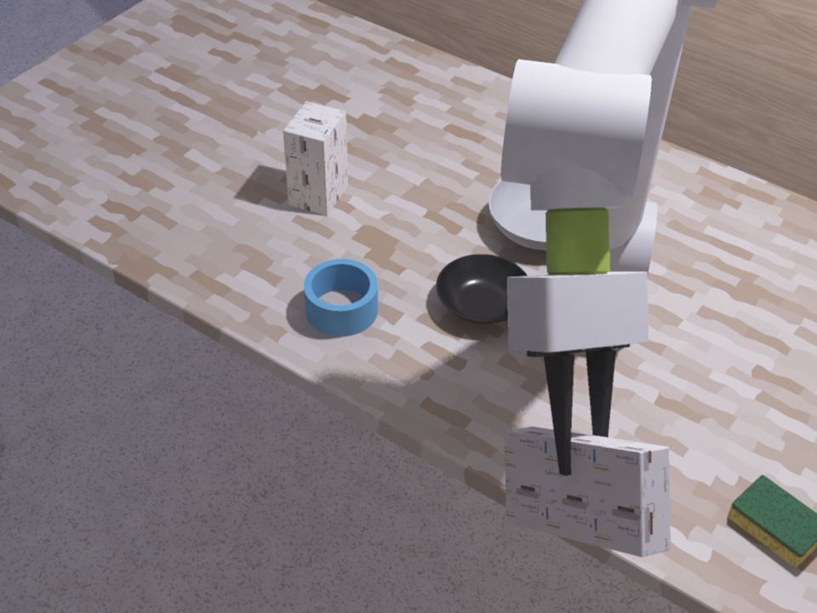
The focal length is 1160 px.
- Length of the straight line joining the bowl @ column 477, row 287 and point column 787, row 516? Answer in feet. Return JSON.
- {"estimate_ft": 1.6}
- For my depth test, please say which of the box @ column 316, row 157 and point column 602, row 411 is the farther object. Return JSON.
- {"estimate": "box @ column 316, row 157"}
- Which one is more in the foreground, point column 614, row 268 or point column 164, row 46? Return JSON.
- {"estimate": "point column 614, row 268"}
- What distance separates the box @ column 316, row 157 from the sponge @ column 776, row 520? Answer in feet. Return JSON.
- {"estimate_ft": 2.5}
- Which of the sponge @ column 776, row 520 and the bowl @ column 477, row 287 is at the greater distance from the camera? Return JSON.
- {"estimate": "bowl"}
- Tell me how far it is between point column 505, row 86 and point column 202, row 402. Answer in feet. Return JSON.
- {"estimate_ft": 3.3}
